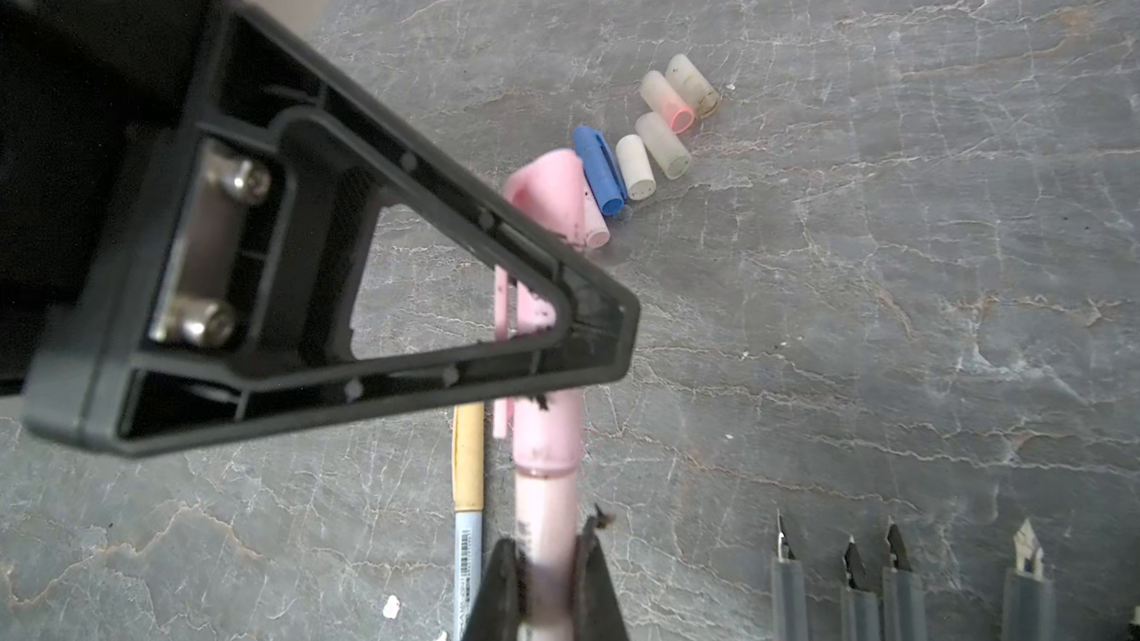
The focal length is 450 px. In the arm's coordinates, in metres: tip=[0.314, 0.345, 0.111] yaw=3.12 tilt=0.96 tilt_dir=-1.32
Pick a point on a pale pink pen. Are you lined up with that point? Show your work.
Pale pink pen: pixel (543, 520)
Where the gripper would land if lowered vertically: (633, 559)
Offset right in the picture ≈ 0.005 m (measured in the arm's xy plane; from this camera angle, the point appears left of the landing spot)
Offset up in the picture ≈ 0.008 m
Picture right, in the arm's axes = (cos(yaw), sin(yaw)) = (cos(3.12), sin(3.12)) = (-1.000, 0.022)
Picture up, in the arm's axes = (-sin(yaw), cos(yaw)) = (-0.022, -1.000)
Move = offset right * picture right + offset up * picture up = 0.005 * (-1.000, 0.022) + 0.008 * (-0.022, -1.000) = (-0.005, -0.008) m
Target = tip + move = (0.314, 0.345) + (-0.005, -0.008) = (0.309, 0.337) m
Length of the move = sqrt((-0.005)^2 + (-0.008)^2) = 0.009 m
Lined up (within 0.02 m)? 0.009 < 0.02, so yes
